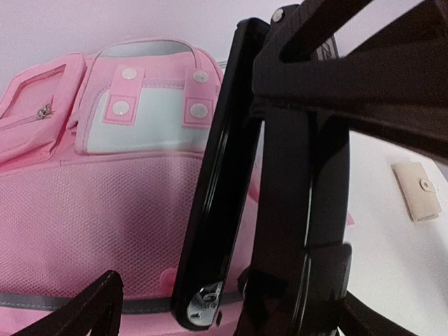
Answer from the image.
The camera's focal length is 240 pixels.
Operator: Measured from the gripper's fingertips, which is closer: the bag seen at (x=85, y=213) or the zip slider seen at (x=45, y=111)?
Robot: the bag
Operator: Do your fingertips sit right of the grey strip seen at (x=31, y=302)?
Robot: yes
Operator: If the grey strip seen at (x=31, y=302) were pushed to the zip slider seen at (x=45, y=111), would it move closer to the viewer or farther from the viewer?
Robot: farther
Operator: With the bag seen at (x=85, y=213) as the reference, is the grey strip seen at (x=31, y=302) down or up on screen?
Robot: down
